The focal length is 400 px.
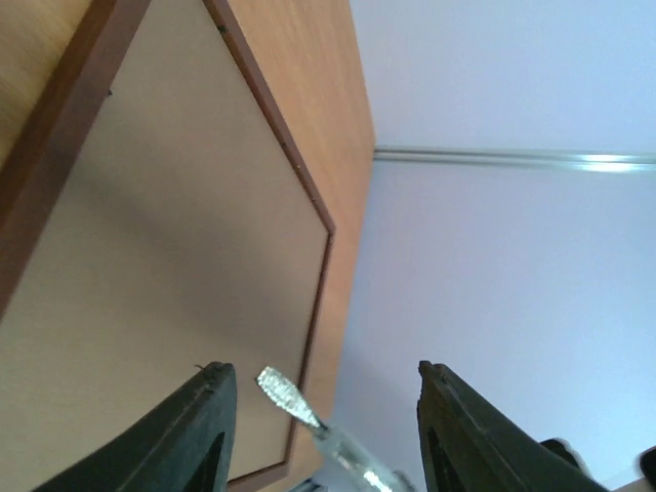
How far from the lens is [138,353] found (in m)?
0.230

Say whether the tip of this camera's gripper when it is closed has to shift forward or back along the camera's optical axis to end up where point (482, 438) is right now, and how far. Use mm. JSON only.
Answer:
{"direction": "back", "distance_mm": 35}

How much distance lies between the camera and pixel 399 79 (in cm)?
76.6

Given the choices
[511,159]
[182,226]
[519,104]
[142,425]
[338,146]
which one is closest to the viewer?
[142,425]

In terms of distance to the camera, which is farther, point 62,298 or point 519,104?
point 519,104

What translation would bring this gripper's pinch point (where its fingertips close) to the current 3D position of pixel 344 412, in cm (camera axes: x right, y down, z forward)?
(3.9, 29.8, 68.8)

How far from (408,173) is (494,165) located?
7.62 inches

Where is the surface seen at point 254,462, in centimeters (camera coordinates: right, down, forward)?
(-7.1, 22.5, 40.7)

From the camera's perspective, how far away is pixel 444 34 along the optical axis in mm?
654

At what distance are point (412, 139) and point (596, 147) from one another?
37.5 cm

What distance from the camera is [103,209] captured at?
7.67 inches

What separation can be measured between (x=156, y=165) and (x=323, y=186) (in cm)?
35.4

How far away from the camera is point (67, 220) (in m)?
0.176

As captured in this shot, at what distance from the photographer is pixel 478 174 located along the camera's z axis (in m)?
0.911

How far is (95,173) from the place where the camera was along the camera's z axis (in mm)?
189

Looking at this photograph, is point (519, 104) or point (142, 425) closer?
point (142, 425)

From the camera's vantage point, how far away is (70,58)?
0.173m

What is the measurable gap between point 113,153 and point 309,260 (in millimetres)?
340

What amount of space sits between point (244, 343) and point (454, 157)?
28.96 inches

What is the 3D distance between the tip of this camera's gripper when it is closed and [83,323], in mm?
150

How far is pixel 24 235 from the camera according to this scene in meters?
0.152

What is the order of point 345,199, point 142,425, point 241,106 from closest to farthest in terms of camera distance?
point 142,425 < point 241,106 < point 345,199

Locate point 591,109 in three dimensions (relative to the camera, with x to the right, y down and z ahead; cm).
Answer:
(49.2, -24.6, 73.1)

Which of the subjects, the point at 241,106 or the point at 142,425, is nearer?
the point at 142,425

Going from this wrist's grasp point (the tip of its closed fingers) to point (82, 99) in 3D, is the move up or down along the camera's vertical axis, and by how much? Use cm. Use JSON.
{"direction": "up", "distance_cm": 9.6}

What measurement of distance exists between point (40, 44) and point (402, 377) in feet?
2.497

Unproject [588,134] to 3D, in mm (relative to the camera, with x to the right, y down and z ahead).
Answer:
(528, -216, 794)
